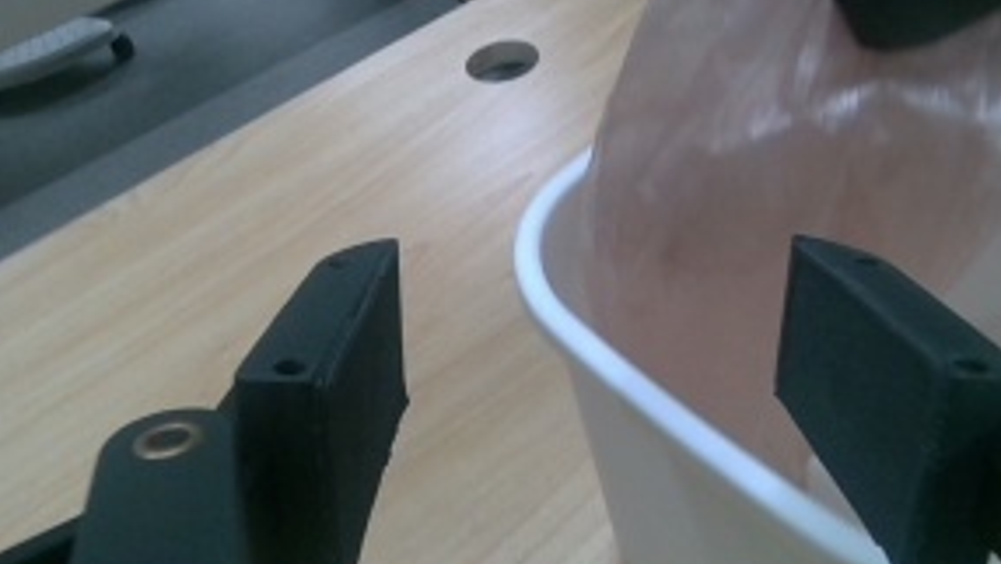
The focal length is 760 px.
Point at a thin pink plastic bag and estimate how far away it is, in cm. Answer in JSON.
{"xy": [778, 134], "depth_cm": 13.4}
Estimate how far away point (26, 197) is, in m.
1.587
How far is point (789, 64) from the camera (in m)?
0.130
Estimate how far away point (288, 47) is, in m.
1.842
